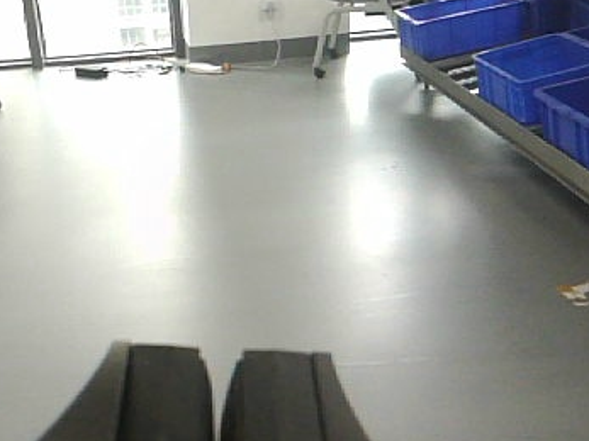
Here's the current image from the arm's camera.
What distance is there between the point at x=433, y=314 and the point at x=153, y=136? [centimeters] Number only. 176.6
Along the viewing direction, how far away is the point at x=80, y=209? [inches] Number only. 109.1
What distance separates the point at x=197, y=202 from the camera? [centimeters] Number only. 278.5
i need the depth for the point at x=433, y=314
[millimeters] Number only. 2078
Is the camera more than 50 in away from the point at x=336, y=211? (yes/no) Yes
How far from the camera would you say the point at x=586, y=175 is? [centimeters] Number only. 232.5
